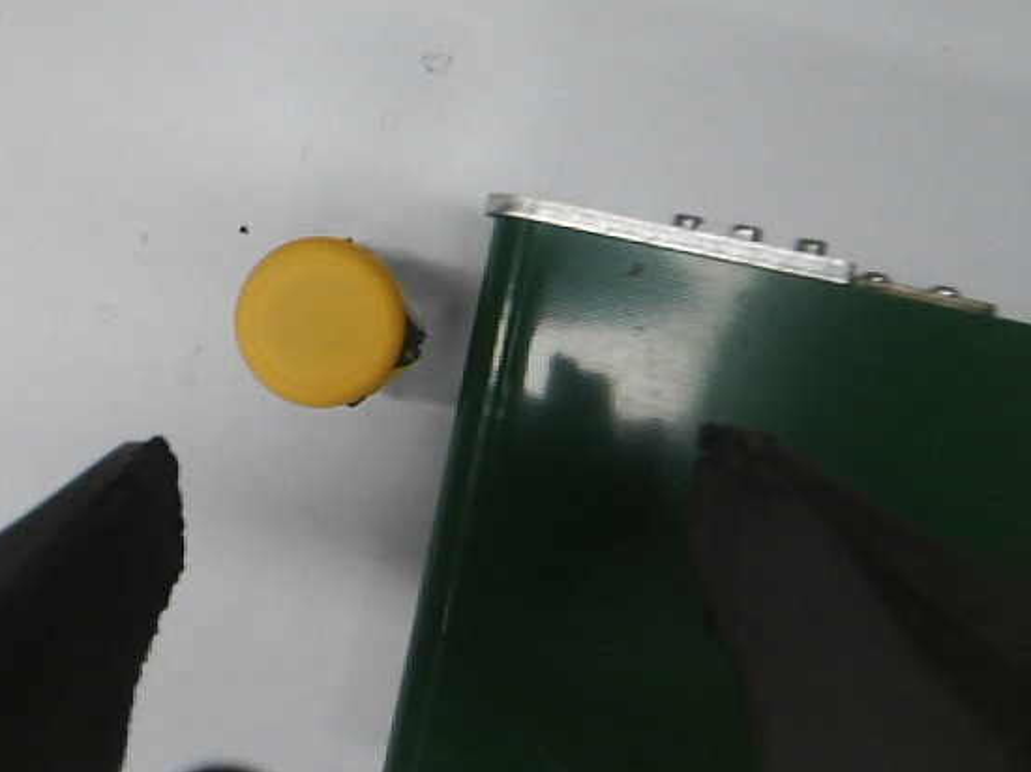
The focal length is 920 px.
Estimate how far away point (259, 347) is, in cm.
20.5
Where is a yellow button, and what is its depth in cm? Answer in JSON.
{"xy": [323, 317], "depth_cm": 20.4}
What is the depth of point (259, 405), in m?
0.278
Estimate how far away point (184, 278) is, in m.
0.281
